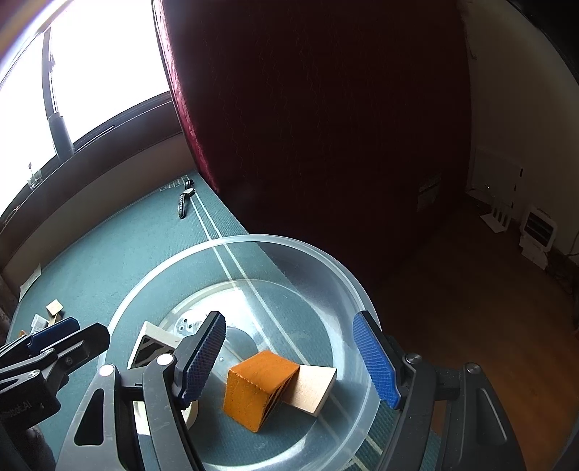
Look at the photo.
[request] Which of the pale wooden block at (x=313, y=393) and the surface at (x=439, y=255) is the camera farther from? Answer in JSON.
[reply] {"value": "surface at (x=439, y=255)"}
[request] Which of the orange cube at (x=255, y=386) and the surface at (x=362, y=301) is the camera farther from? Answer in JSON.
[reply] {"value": "surface at (x=362, y=301)"}
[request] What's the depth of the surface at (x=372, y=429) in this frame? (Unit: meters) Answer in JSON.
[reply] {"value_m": 0.097}
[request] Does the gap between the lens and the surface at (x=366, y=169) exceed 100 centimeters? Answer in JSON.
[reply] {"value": false}
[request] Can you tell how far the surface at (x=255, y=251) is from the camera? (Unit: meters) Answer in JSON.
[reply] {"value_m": 0.217}
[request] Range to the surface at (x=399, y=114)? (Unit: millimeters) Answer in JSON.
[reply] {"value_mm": 573}
